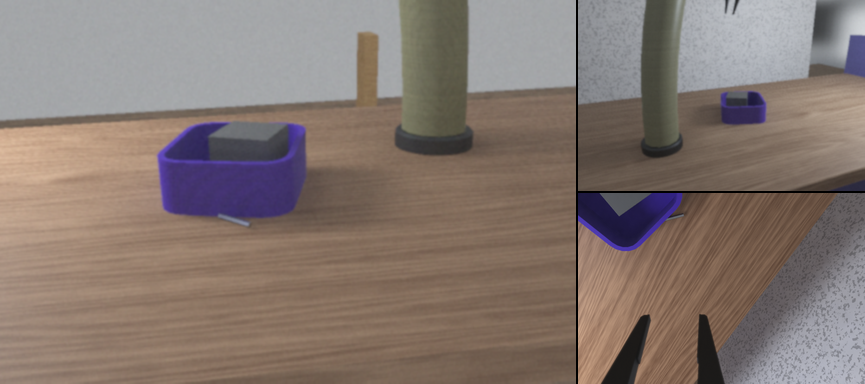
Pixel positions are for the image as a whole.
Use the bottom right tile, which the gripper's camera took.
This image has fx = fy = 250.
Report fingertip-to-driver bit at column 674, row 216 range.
11.0 in
